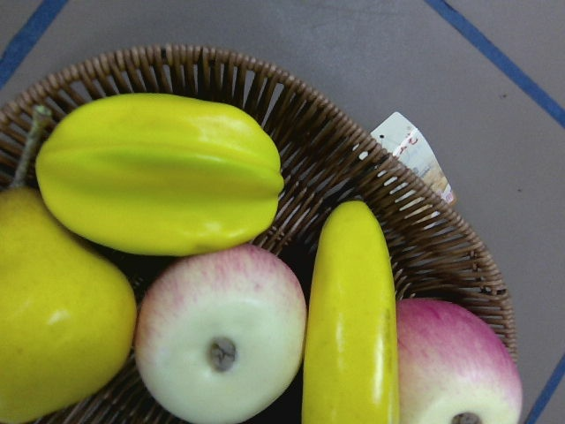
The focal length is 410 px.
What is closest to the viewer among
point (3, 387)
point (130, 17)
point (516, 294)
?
point (3, 387)

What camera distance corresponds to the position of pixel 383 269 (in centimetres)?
18.7

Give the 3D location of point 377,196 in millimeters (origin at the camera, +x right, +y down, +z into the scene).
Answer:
(51, -8, 224)

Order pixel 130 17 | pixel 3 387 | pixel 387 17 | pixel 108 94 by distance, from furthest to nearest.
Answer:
pixel 387 17, pixel 130 17, pixel 108 94, pixel 3 387

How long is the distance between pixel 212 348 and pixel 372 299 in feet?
0.229

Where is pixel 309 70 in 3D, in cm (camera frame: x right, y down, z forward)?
(1.5, -8.3, 24.0)

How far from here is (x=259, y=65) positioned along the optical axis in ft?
0.619

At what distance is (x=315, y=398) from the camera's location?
16.2 centimetres

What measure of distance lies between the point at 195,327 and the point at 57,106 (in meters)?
0.116

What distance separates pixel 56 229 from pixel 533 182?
11.34 inches

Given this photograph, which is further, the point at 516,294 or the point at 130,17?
the point at 516,294

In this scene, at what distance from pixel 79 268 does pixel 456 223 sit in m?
0.182

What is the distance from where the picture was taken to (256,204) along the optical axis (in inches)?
7.13

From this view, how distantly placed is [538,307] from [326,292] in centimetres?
19.7

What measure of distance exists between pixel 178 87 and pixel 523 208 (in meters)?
0.237

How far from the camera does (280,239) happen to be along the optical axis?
0.234m

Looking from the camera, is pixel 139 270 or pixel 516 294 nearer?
pixel 139 270

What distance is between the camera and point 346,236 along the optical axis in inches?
7.57

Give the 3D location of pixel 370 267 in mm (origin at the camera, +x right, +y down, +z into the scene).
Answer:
(39, 25, 184)

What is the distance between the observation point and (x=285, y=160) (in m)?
0.226

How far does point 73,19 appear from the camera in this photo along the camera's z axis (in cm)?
21.2

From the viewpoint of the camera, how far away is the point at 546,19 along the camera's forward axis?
0.272 meters
